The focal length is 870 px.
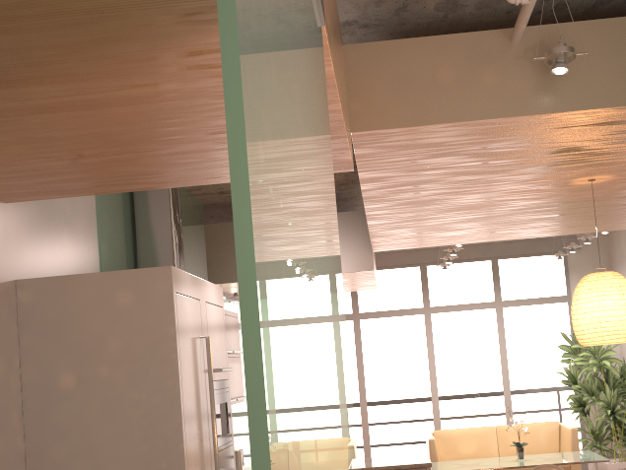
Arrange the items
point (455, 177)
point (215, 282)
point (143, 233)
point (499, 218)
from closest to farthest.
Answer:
1. point (455, 177)
2. point (143, 233)
3. point (499, 218)
4. point (215, 282)

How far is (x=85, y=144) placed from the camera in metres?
3.14

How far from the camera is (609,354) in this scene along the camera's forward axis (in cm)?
1032

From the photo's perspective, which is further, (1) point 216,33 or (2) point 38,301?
(2) point 38,301

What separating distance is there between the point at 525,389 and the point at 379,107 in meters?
9.02

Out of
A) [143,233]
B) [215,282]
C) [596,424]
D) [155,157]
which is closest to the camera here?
[155,157]

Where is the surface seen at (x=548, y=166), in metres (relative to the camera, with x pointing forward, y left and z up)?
(4.92, -1.33, 0.39)

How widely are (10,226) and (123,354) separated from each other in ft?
2.57

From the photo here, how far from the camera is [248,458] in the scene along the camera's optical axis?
9.61 meters

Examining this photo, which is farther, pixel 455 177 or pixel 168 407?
pixel 455 177

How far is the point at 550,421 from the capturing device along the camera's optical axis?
12.0m

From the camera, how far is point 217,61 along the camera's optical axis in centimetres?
242

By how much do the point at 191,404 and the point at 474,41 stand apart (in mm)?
2093

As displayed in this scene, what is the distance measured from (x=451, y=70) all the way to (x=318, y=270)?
2802 millimetres

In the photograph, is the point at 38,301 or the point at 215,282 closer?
the point at 38,301

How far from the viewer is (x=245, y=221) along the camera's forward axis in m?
0.66

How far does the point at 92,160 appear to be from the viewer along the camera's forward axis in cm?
336

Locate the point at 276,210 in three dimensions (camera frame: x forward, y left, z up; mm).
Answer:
(822, 34, 23)

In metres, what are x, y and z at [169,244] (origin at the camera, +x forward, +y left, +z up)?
(5.81, 0.95, -0.07)

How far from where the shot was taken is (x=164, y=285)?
12.9 feet

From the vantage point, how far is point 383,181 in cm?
501

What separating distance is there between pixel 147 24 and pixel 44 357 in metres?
2.23

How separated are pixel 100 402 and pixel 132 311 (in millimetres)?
430
